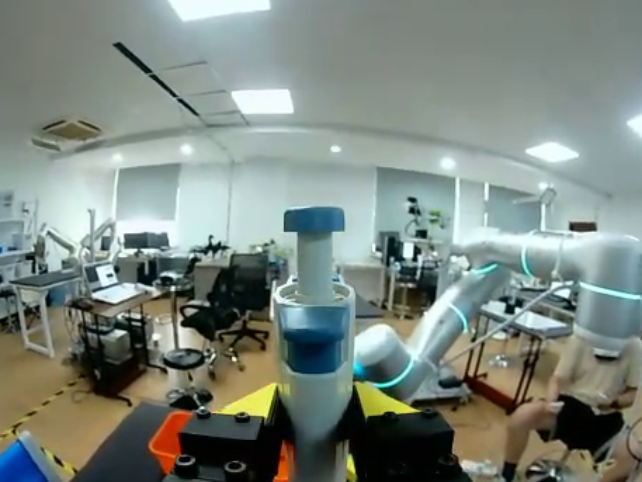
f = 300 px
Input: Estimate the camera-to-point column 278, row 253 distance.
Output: 4.2m
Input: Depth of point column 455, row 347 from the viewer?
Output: 3.2m
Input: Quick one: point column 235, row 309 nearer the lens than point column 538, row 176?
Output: Yep
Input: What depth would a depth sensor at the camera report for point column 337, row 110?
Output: 3.2m
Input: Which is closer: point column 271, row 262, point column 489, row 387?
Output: Point column 489, row 387
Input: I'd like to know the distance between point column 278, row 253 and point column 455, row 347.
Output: 2.7m
